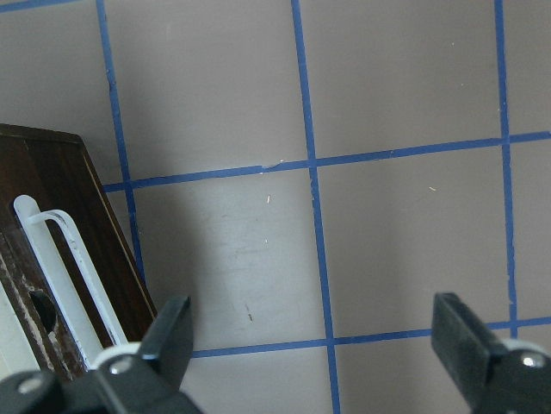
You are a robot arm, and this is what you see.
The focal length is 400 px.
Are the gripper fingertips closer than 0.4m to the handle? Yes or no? Yes.
